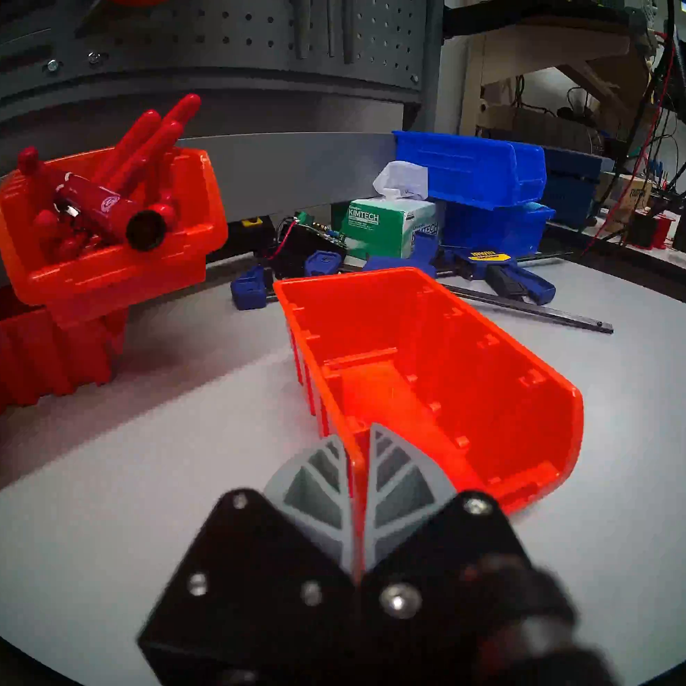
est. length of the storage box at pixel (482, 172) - 163 mm
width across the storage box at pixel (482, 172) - 77 mm
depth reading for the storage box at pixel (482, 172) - 370 mm
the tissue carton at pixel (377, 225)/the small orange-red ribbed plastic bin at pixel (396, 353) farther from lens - the tissue carton
